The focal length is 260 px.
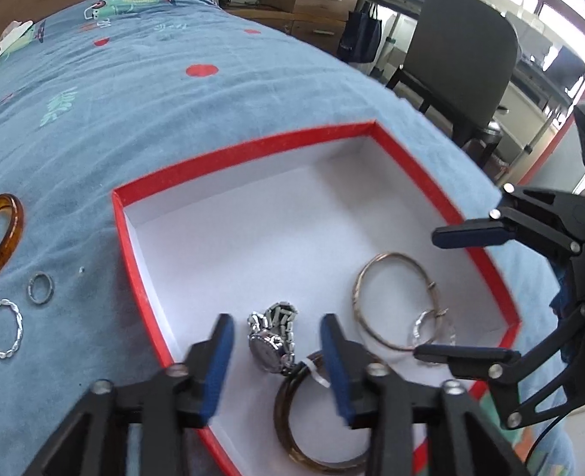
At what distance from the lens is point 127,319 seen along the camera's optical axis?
4.43 inches

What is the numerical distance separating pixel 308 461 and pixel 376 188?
0.200m

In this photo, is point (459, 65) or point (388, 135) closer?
point (388, 135)

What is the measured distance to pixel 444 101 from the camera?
2.411 feet

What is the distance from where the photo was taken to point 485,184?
0.286m

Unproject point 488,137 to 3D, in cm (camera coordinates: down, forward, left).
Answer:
(-39.4, 75.4, -75.6)

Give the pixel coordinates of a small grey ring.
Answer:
(40, 288)

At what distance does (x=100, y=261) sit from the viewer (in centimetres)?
12.5

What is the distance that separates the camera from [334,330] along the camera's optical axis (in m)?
0.104

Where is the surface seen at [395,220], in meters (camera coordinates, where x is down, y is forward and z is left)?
(-0.015, 0.198, -0.082)

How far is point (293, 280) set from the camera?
6.09 inches

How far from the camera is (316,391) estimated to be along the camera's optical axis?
12.3 cm

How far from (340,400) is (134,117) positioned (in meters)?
0.275

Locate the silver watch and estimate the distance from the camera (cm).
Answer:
(273,340), 11.9 cm

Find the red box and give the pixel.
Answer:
(139, 272)

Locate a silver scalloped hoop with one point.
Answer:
(4, 334)

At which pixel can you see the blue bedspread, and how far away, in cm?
(195, 125), 21.1 cm

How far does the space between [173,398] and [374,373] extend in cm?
6.3

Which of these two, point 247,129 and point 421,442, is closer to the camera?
point 421,442

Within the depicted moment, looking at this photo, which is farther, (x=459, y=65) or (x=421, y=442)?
(x=459, y=65)

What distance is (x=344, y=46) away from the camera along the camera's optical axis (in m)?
1.248

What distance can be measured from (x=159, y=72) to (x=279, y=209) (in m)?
0.280
